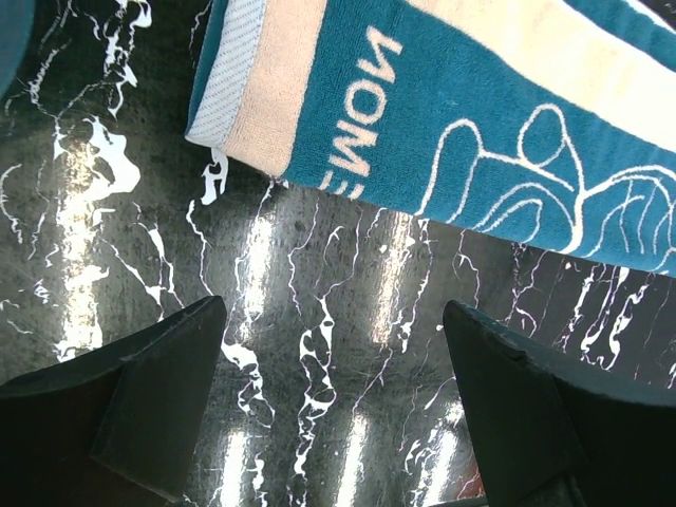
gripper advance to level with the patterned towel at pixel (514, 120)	17.3 cm
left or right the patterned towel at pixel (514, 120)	right
